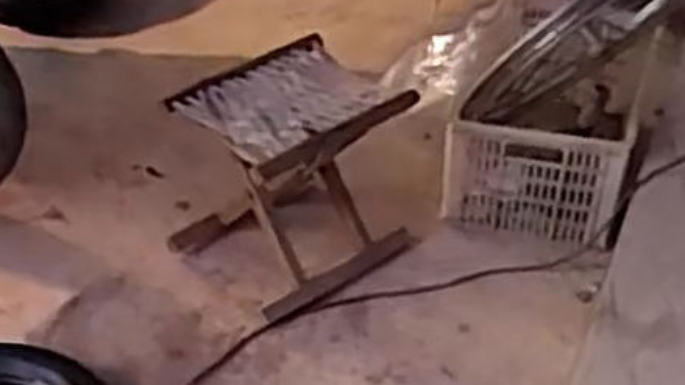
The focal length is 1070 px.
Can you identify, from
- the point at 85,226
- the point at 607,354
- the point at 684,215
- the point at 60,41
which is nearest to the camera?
the point at 607,354

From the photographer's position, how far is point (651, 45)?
6.640 feet

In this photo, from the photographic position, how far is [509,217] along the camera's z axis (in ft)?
6.233

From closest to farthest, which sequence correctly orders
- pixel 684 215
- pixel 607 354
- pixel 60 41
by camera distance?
pixel 607 354 → pixel 684 215 → pixel 60 41

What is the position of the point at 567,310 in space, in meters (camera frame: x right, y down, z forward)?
(0.365, 0.193, 1.760)

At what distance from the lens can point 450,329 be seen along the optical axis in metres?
1.709

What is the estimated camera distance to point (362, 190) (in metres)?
2.175

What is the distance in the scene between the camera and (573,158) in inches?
70.05

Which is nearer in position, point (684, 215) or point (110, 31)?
point (684, 215)

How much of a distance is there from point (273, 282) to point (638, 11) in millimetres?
790

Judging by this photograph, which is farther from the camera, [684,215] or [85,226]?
[85,226]

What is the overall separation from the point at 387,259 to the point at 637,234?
41.2 cm

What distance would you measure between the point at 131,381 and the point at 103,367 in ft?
0.231

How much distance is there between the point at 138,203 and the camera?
1980 millimetres

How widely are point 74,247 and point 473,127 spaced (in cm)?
72.5

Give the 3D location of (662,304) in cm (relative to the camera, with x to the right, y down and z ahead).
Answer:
(47.6, 16.8, 162.2)

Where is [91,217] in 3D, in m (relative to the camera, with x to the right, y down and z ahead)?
(-0.460, 0.045, 1.940)

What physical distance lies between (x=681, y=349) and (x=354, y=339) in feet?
1.600

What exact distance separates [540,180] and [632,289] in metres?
0.273

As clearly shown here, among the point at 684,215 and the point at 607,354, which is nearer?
the point at 607,354

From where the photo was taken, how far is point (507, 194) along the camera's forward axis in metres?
1.873

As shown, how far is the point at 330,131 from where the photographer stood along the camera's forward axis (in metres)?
1.605

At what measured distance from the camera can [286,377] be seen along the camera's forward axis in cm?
163.5
